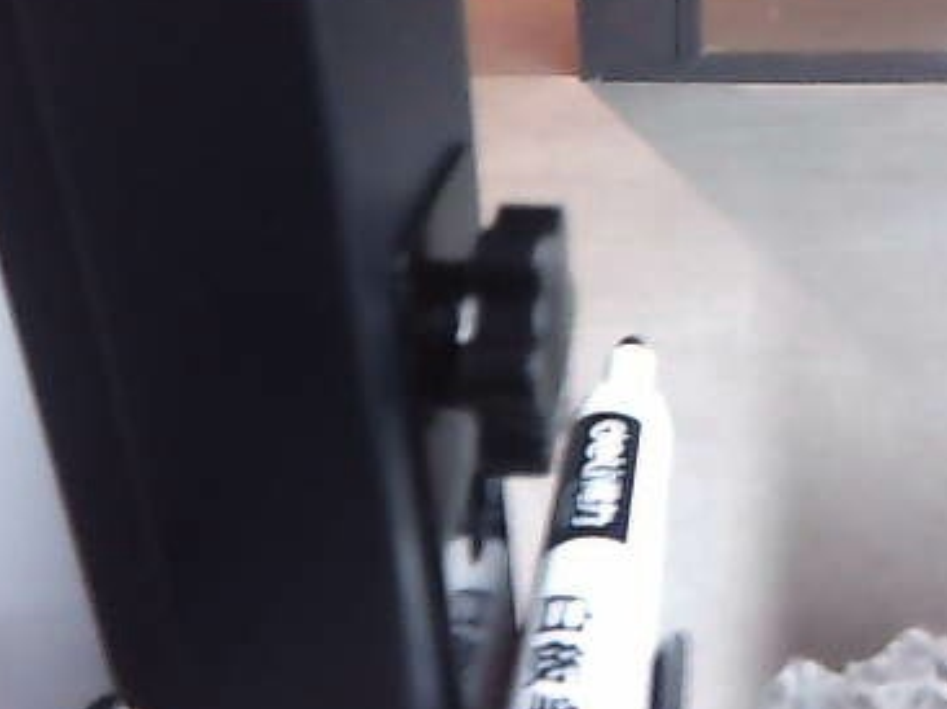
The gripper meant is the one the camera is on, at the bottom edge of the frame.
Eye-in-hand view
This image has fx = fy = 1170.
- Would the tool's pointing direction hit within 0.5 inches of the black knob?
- nope
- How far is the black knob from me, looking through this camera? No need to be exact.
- About 4 inches.
